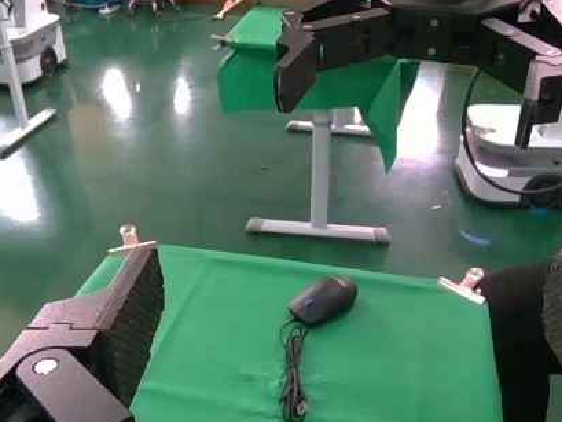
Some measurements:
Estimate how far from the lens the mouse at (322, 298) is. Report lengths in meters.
Its depth is about 0.822 meters.

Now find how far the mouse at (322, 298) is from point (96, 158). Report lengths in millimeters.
I get 2219 millimeters.

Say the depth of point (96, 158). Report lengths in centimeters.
It's 281.8 centimeters away.

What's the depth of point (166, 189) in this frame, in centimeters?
Approximately 257.8 centimeters.

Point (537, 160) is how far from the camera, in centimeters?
Roughly 232.8 centimeters.

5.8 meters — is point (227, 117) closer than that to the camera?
Yep

